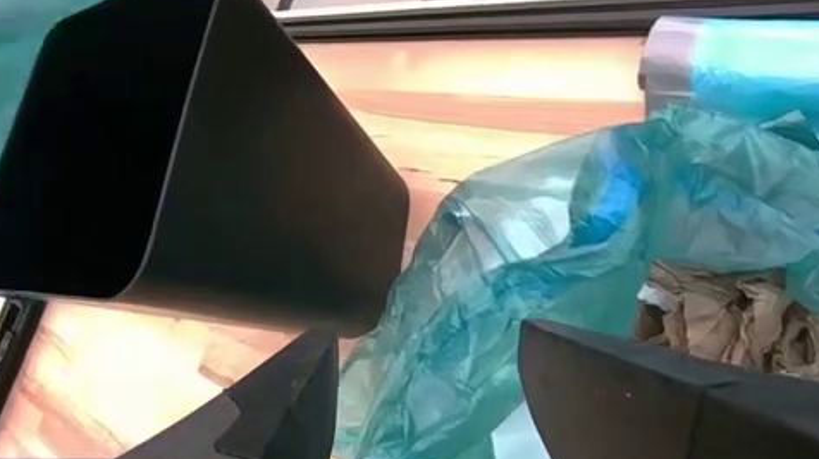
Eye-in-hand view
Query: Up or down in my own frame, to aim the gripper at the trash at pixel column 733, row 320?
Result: down
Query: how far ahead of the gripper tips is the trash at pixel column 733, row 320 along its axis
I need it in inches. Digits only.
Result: 4.9
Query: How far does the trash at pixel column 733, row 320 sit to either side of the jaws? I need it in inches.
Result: 5.9 right
